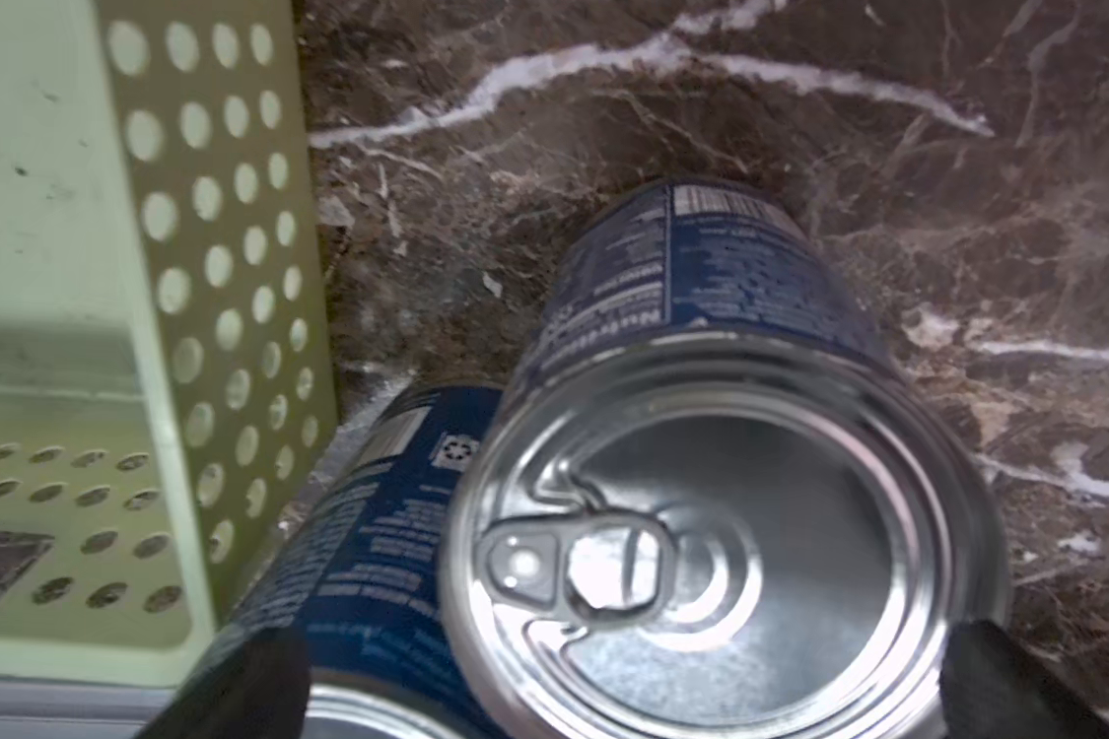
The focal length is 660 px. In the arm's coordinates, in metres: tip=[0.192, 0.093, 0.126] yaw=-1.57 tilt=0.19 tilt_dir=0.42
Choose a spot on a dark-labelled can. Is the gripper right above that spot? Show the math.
Dark-labelled can: at (724, 543)
Where the gripper would land: (620, 644)
Gap right in the image ≈ 0.014 m
Gap up in the image ≈ 0.016 m
Image right, in the arm's axes = (cos(yaw), sin(yaw)) = (cos(-1.57), sin(-1.57)) = (0.001, -1.000)
Image up, in the arm's axes = (-sin(yaw), cos(yaw)) = (1.000, 0.001)
Move = gap right · image right + gap up · image up = 0.014 · (0.001, -1.000) + 0.016 · (1.000, 0.001) = (0.016, -0.014) m
Goal = tip + move = (0.192, 0.093) + (0.016, -0.014) = (0.208, 0.079) m
Length of the move = √(0.016² + (-0.014)²) = 0.021 m
Lined up (within 0.02 m)? 0.021 ≥ 0.02, so no
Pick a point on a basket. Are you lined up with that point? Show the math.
Basket: at (7, 374)
Where the gripper would land: (620, 644)
Gap right in the image ≈ -0.225 m
Gap up in the image ≈ -0.018 m (measured parallel to the ground, though from here the point appears above the landing spot)
Image right, in the arm's axes = (cos(yaw), sin(yaw)) = (cos(-1.57), sin(-1.57)) = (0.001, -1.000)
Image up, in the arm's axes = (-sin(yaw), cos(yaw)) = (1.000, 0.001)
Move = gap right · image right + gap up · image up = -0.225 · (0.001, -1.000) + (-0.018) · (1.000, 0.001) = (-0.018, 0.225) m
Goal = tip + move = (0.192, 0.093) + (-0.018, 0.225) = (0.174, 0.318) m
Length of the move = √((-0.018)² + 0.225²) = 0.226 m
Lined up (within 0.02 m)? 0.226 ≥ 0.02, so no
